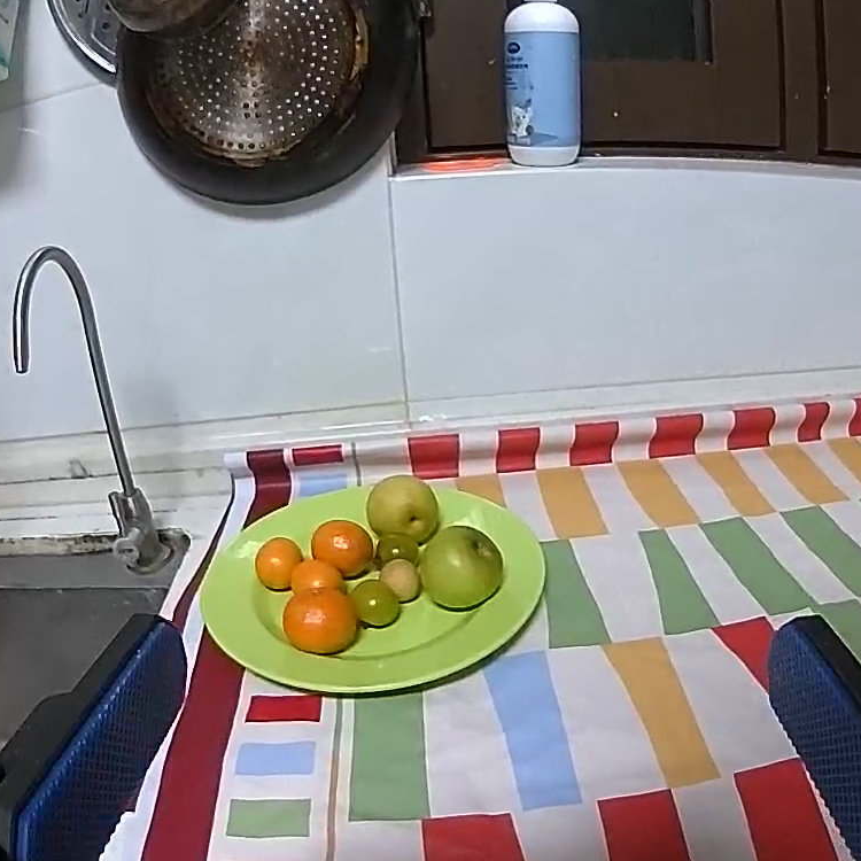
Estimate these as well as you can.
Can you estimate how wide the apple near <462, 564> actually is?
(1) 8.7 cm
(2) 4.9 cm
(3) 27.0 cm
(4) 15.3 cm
(2) 4.9 cm
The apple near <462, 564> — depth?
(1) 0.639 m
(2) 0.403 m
(2) 0.403 m
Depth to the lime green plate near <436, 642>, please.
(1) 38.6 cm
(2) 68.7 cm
(1) 38.6 cm
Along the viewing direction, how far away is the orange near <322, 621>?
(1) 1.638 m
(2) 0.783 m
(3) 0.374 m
(3) 0.374 m
